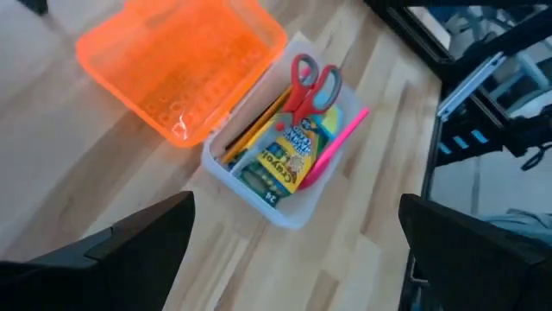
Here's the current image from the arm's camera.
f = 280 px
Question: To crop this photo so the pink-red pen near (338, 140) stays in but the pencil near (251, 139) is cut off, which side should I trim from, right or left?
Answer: Left

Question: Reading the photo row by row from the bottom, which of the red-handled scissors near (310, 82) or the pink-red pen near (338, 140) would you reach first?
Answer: The pink-red pen

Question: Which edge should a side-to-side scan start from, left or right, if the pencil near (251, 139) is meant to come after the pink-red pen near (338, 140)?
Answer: Right

